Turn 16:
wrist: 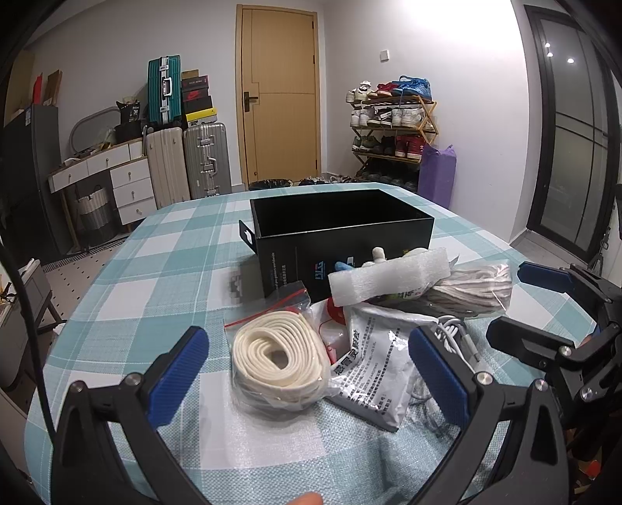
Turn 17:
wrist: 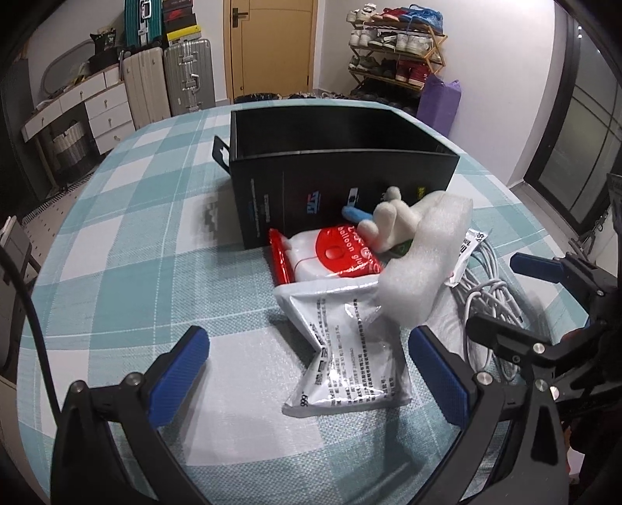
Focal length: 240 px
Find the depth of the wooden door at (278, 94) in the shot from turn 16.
207.3 centimetres
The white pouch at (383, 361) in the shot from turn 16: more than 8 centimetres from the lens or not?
Yes
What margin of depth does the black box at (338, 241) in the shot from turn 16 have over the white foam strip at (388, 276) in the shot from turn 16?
4.6 centimetres
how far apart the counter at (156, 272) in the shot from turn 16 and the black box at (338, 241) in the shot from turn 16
24.5 centimetres
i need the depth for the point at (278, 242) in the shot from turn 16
18.9 centimetres
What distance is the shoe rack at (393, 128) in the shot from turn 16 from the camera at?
134.9 centimetres
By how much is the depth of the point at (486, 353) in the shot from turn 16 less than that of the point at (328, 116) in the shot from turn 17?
5.7 centimetres
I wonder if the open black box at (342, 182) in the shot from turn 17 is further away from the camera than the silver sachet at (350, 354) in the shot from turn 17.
Yes
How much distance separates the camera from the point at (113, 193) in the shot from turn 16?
148.9 centimetres
